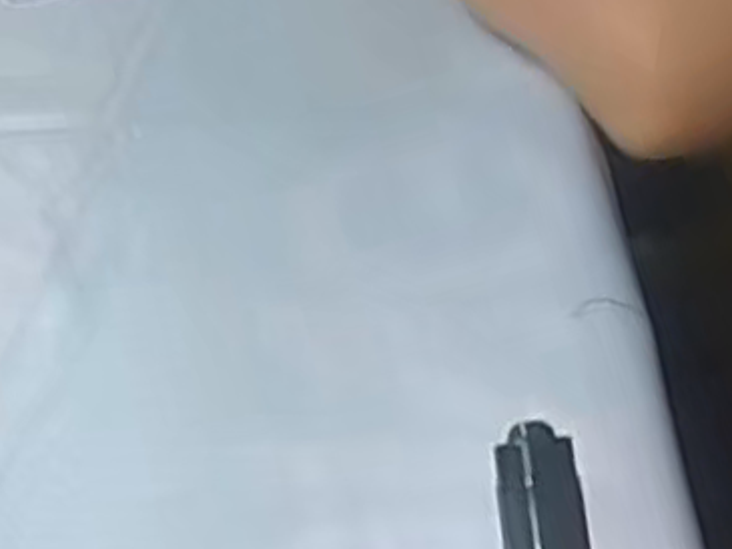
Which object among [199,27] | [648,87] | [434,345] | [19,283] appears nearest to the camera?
[434,345]

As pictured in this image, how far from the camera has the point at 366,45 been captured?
0.496 metres

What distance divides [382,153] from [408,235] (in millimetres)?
51

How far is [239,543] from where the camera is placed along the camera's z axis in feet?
0.950

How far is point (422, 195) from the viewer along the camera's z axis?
41.6 centimetres

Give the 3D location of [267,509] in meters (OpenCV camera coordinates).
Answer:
(-0.022, 0.054, 0.298)

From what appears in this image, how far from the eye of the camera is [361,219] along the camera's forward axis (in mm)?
406

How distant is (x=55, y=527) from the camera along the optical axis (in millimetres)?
296

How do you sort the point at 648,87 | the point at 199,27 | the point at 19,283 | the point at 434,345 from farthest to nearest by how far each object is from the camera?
the point at 199,27
the point at 648,87
the point at 19,283
the point at 434,345

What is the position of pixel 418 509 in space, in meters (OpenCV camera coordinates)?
(0.012, 0.053, 0.297)

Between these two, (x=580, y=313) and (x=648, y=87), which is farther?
(x=648, y=87)

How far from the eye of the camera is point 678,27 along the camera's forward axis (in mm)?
440

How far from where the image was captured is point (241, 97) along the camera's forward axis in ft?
1.557

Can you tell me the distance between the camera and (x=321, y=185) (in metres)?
0.423

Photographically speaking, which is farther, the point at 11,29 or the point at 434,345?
the point at 11,29

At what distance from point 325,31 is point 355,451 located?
237 mm

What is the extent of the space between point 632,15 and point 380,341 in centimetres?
15.3

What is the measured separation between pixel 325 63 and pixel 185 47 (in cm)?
6.4

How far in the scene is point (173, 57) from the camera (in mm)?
508

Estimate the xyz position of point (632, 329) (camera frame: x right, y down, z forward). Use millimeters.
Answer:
(70, 15, 353)

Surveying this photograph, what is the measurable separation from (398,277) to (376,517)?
0.097 meters
